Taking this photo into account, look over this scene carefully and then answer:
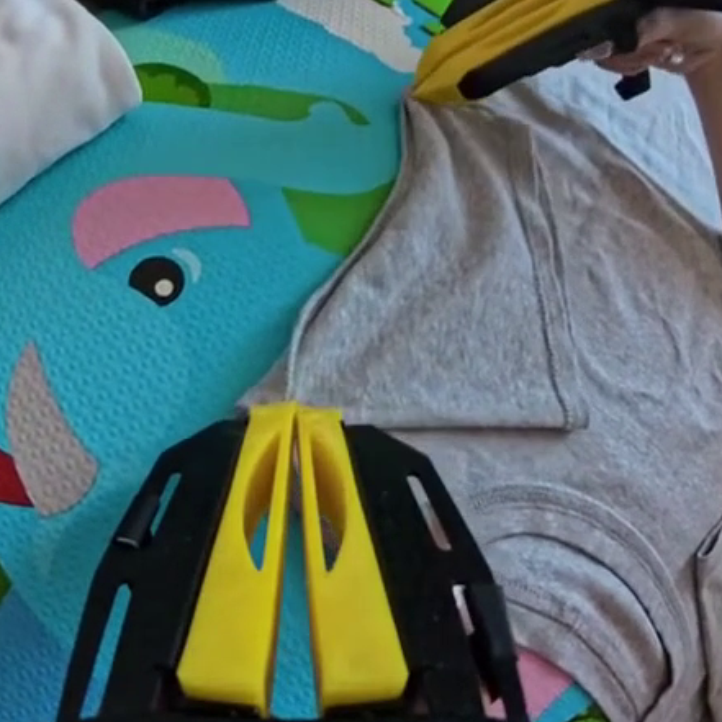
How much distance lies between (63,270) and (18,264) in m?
0.027

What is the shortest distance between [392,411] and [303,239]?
0.105 m

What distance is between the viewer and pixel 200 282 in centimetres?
22.6

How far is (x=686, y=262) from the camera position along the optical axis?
0.330m

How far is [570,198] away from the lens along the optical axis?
30.8 cm

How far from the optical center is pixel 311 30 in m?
0.304

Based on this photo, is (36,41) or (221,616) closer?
(221,616)

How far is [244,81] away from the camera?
0.272 m

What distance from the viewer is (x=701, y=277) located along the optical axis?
0.331 meters

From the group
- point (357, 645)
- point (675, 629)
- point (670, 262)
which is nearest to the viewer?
point (357, 645)

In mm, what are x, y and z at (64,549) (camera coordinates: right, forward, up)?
(-134, 171, -85)

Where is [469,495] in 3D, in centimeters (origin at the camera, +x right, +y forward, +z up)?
(5.6, 22.7, -6.7)

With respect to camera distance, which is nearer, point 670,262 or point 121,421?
point 121,421

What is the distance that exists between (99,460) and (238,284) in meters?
0.112

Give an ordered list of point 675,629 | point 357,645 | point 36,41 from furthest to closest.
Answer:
point 675,629 → point 36,41 → point 357,645

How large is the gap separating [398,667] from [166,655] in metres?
0.035

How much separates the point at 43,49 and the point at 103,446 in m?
0.212

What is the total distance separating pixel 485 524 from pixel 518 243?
0.560 ft

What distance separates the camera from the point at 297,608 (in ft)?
0.607

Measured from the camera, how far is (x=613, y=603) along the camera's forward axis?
0.773 ft

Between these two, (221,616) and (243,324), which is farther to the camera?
(243,324)

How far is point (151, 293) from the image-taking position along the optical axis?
0.711ft

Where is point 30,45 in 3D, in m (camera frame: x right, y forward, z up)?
(-0.167, 0.172, 0.174)
